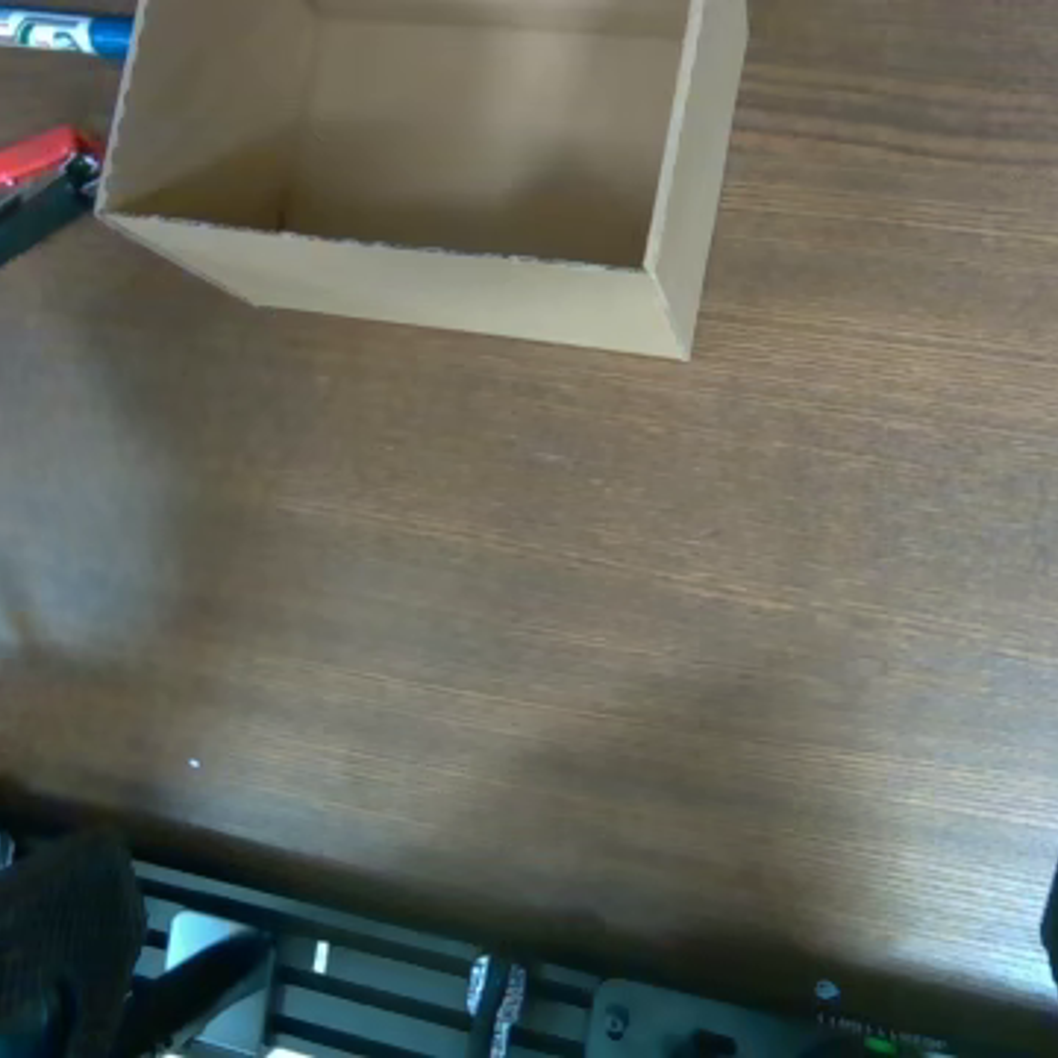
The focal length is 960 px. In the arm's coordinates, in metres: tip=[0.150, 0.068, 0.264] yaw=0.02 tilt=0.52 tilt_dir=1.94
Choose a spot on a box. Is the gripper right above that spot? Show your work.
Box: at (433, 163)
Going straight down, the gripper lands at: (739, 659)
Gap right in the image ≈ -0.127 m
Gap up in the image ≈ 0.207 m
Image right, in the arm's axes = (cos(yaw), sin(yaw)) = (cos(0.02), sin(0.02)) = (1.000, 0.020)
Image up, in the arm's axes = (-sin(yaw), cos(yaw)) = (-0.020, 1.000)
Move = gap right × image right + gap up × image up = -0.127 × (1.000, 0.020) + 0.207 × (-0.020, 1.000) = (-0.131, 0.204) m
Goal = tip + move = (0.150, 0.068) + (-0.131, 0.204) = (0.019, 0.272) m
Length of the move = √((-0.131)² + 0.204²) = 0.242 m
Lined up (within 0.02 m)? 0.242 ≥ 0.02, so no
